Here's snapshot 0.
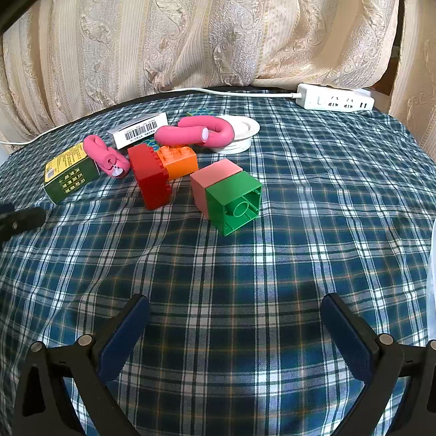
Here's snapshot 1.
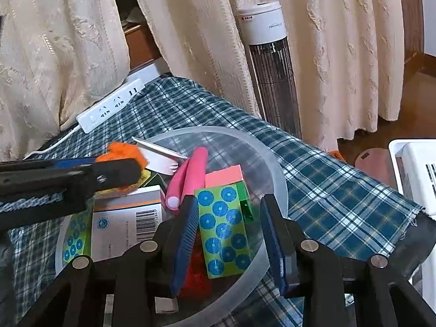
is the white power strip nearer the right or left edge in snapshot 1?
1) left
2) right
1
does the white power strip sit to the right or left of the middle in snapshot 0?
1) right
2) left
1
